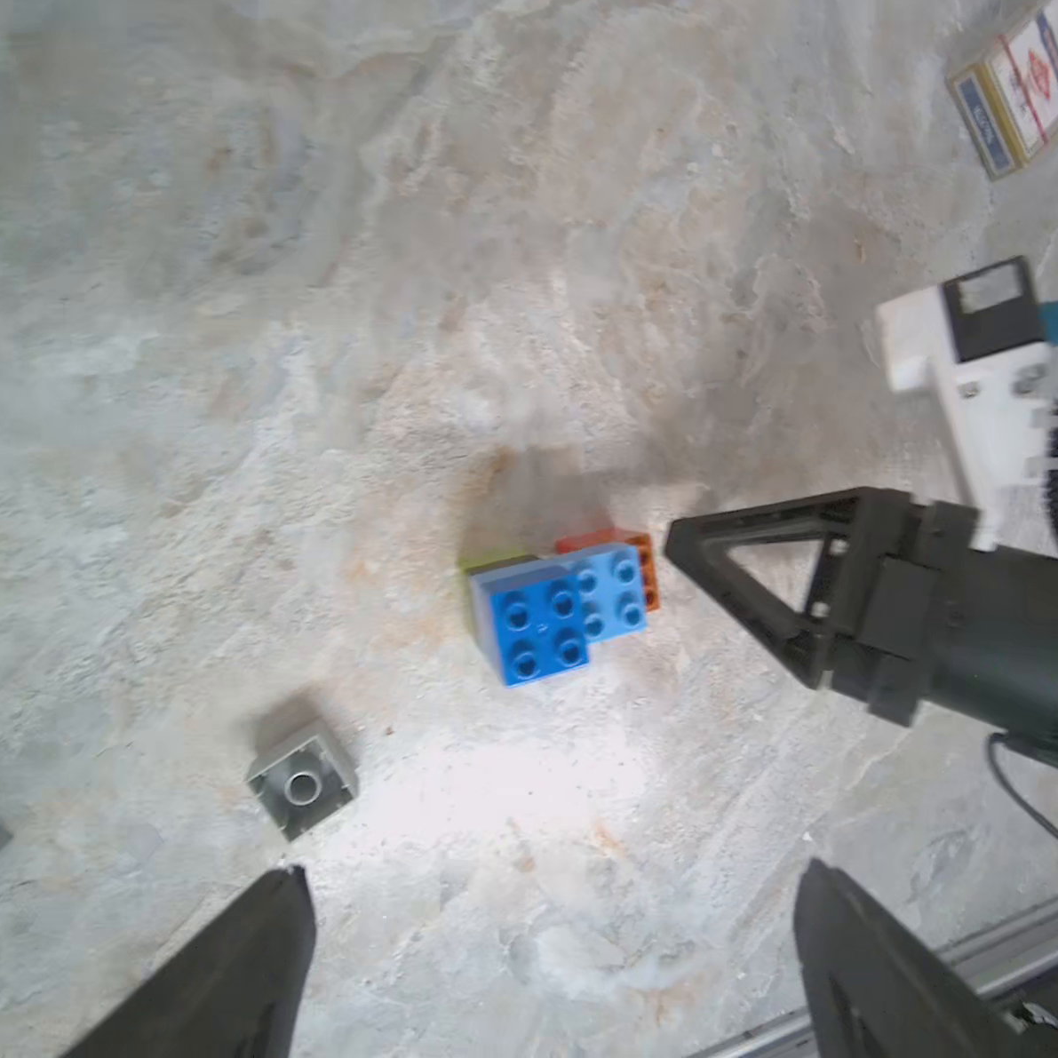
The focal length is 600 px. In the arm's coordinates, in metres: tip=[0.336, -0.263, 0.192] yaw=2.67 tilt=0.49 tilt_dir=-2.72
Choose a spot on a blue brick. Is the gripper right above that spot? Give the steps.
Blue brick: at (536, 631)
Going straight down, the gripper lands at: (428, 638)
Offset right in the image ≈ 0.034 m
Offset up in the image ≈ 0.012 m
Image right, in the arm's axes = (cos(yaw), sin(yaw)) = (cos(2.67), sin(2.67)) = (-0.891, 0.454)
Image up, in the arm's axes = (-sin(yaw), cos(yaw)) = (-0.454, -0.891)
Move = offset right · image right + offset up · image up = 0.034 · (-0.891, 0.454) + 0.012 · (-0.454, -0.891) = (-0.036, 0.005) m
Goal = tip + move = (0.336, -0.263) + (-0.036, 0.005) = (0.300, -0.258) m
Length of the move = √((-0.036)² + 0.005²) = 0.036 m
Lined up (within 0.02 m)? 0.036 ≥ 0.02, so no
